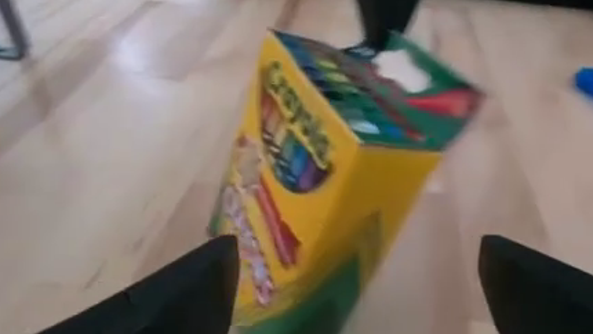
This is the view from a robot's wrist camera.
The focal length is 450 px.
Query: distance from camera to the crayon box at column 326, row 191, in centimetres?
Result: The camera is 11.4 centimetres from the crayon box at column 326, row 191.
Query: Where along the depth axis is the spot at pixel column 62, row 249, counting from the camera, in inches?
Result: Maybe 8.1 inches.
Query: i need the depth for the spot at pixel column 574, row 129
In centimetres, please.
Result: 29.7 centimetres, roughly.
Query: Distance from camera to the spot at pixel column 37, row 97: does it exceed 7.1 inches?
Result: yes
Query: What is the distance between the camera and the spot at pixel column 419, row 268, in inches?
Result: The spot at pixel column 419, row 268 sits about 7.9 inches away.
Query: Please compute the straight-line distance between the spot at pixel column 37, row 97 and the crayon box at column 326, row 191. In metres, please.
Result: Looks like 0.269 metres.
